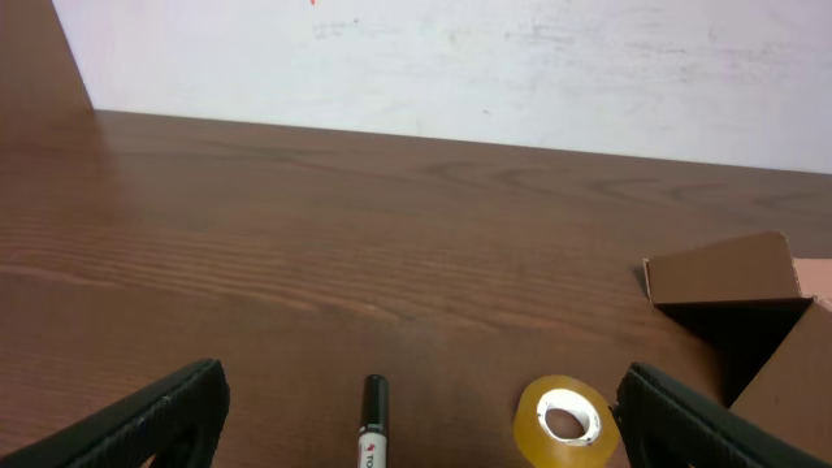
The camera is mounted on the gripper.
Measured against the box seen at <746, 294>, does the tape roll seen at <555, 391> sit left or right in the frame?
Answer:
left
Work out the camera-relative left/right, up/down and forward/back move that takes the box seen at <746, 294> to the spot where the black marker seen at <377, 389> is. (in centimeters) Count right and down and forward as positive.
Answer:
[-21.9, 5.8, 0.7]
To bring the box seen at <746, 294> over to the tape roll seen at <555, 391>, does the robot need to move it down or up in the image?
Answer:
down
